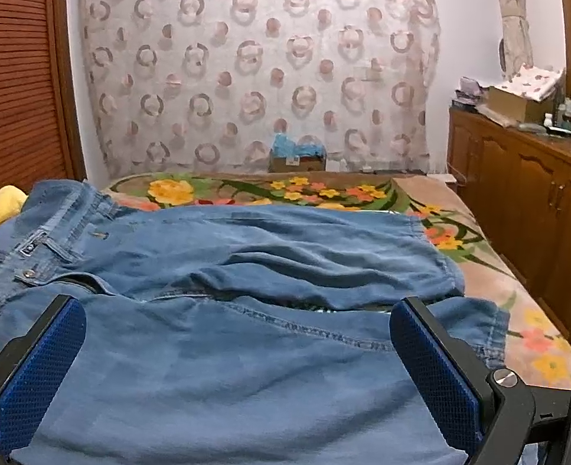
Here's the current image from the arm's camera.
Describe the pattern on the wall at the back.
The wall is pale with rows of ring-shaped circles in greys and browns.
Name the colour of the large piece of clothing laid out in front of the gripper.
Faded blue
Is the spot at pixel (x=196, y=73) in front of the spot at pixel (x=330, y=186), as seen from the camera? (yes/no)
No
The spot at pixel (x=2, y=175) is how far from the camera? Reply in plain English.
Roughly 92.1cm from the viewpoint.
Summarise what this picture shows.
A gripper with two dark fingers is over blue garments spread on a floral-covered surface, with wooden furniture at the sides and a circle-patterned wall behind.
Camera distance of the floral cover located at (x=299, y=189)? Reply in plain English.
135.4cm.
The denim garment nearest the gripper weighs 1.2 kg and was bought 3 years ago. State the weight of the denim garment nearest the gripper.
The denim garment nearest the gripper weighs 1.2 kg.
